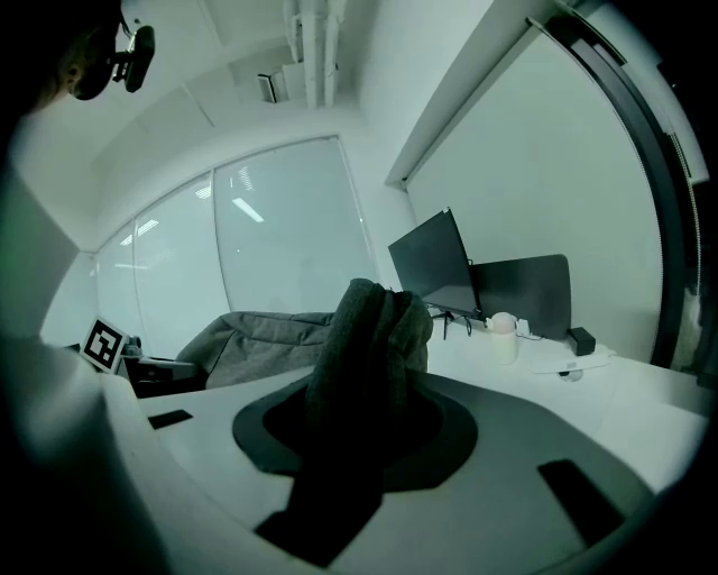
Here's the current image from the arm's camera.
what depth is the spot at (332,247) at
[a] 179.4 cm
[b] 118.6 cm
[b] 118.6 cm
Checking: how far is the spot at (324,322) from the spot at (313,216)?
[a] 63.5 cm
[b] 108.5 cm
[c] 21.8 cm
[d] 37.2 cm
[b] 108.5 cm
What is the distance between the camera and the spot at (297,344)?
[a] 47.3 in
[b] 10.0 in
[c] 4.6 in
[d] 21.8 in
[b] 10.0 in
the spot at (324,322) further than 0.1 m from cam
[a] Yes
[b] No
[a] Yes
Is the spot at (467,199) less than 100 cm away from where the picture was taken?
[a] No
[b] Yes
[b] Yes
